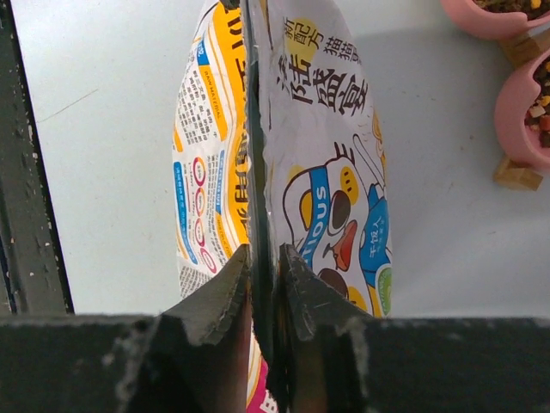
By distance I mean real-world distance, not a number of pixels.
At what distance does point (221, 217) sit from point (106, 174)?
0.829ft

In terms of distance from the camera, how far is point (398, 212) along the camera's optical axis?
398 millimetres

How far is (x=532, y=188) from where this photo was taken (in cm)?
35.2

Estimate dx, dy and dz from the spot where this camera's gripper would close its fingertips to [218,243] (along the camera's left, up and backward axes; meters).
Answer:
(0.028, -0.003, -0.057)

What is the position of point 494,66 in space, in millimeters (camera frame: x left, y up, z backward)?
(-228, 145, -386)

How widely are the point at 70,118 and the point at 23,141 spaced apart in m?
0.056

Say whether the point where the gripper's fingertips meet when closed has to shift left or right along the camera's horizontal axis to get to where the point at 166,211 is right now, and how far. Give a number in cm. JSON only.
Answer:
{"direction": "left", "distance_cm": 11.4}

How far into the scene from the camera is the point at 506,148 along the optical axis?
1.219 ft

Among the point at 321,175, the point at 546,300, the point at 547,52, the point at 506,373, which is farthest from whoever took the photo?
the point at 546,300

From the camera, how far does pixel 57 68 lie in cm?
38.1

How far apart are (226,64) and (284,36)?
0.030 meters

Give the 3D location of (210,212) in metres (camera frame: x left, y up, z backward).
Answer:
(0.036, -0.004, -0.207)

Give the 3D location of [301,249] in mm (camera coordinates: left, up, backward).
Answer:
(-13, -22, -191)

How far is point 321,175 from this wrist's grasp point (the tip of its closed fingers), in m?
0.066

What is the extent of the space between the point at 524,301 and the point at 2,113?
1.974 feet

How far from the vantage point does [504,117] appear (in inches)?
14.14

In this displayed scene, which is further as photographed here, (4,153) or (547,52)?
(4,153)

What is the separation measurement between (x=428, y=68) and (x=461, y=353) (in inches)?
16.17

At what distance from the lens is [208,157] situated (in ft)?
0.689

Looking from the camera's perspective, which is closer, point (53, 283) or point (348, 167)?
point (348, 167)

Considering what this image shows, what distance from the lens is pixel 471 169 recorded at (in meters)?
0.395

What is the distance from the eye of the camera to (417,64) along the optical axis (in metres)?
0.385

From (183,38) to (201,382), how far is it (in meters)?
0.393

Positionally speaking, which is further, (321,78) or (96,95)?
(96,95)

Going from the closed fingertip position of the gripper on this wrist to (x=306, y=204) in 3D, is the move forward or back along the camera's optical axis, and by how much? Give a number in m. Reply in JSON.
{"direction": "forward", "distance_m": 0.036}

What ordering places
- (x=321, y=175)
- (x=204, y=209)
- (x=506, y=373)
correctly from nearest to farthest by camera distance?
(x=506, y=373) < (x=321, y=175) < (x=204, y=209)

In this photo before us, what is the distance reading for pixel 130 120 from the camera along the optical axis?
1.270 feet
